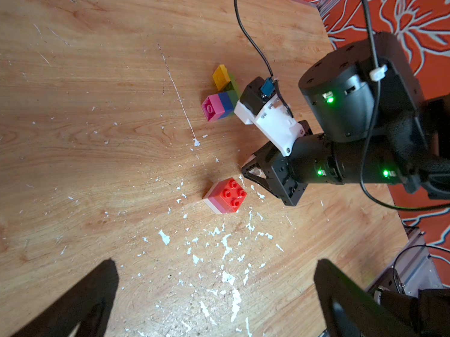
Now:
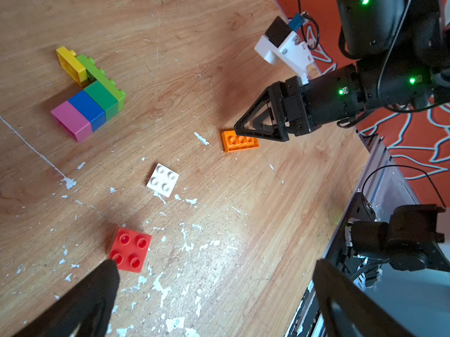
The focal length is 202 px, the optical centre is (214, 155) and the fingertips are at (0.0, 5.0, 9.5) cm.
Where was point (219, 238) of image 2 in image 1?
[272, 234]
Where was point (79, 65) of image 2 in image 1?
[228, 77]
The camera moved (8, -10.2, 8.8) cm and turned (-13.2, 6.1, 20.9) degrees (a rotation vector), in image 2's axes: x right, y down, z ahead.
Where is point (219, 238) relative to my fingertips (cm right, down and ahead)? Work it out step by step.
Same point in image 1: (272, 234)
Lens distortion: small
Corrected for the turn = (272, 234) rotated by (13.2, -6.1, -20.9) degrees = (262, 164)
Parallax in y = 164 - 238 = -74 px
Pixels from centre = 164 - 155 = 9 px
Depth = (focal length * move down - pixels from centre * move ahead) / parallax = (202 * (-10.2) - 9 * 8.8) / (-74) = (-2060.4 - 79.2) / (-74) = -2139.6 / (-74) = 28.9 cm
Right of the camera: about 0.7 cm
Down from the camera: about 11.2 cm
Offset = (right, down, depth) - fingertips = (0.7, 11.2, 28.9) - (0.0, 5.0, 9.5) = (0.7, 6.2, 19.4) cm
If I closed now, would that point be between the fingertips? no
